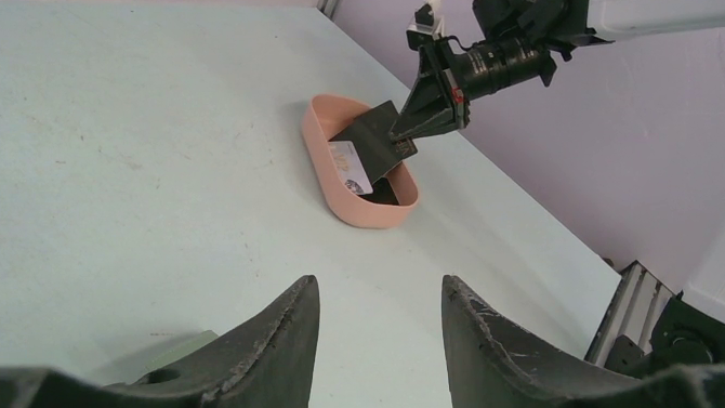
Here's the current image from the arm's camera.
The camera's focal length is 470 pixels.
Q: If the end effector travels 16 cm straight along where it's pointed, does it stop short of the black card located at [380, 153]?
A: yes
